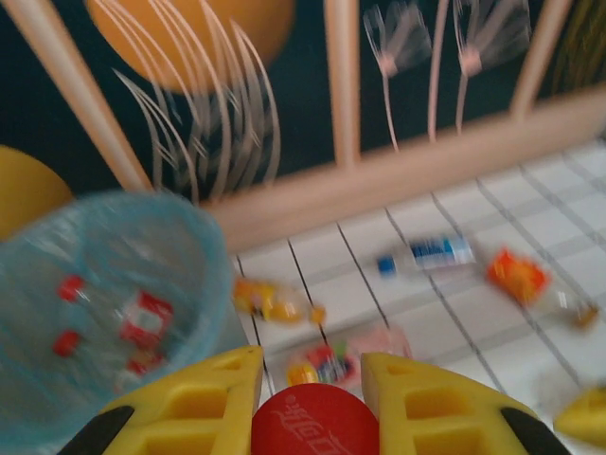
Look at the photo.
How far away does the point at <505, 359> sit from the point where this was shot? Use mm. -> about 526 millimetres
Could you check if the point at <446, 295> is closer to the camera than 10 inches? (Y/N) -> N
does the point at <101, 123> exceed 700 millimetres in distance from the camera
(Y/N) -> N
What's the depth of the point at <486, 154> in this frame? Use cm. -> about 75.9 centimetres
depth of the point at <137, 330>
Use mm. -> about 445 millimetres
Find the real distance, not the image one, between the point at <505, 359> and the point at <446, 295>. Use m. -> about 0.123 metres
